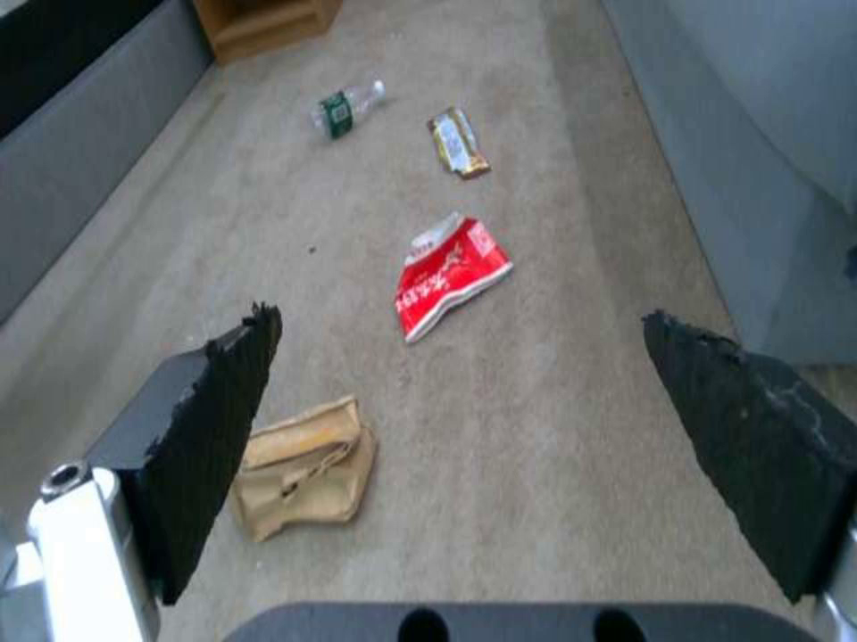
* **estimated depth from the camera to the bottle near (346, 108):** 939 mm
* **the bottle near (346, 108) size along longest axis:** 169 mm
